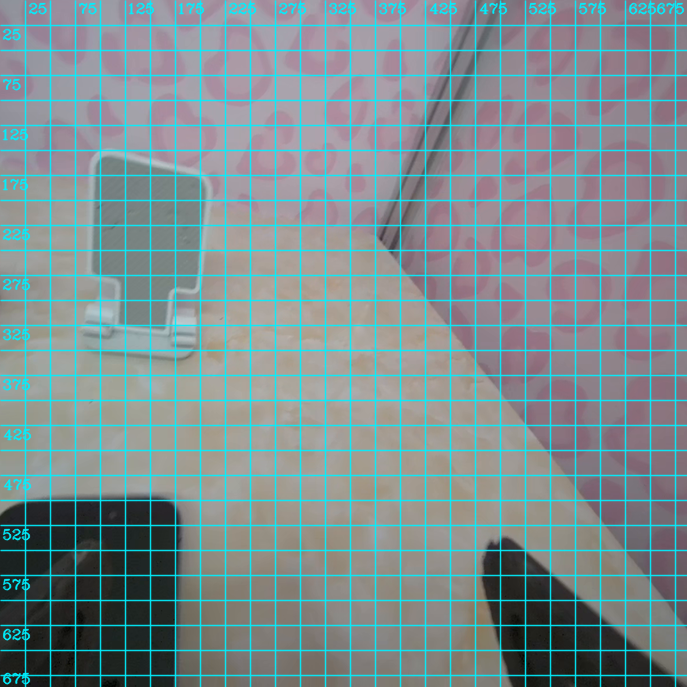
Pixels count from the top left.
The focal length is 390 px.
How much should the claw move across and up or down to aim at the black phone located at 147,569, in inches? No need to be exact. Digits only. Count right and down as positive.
(-2, 2)
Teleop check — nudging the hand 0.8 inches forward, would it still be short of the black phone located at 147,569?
yes
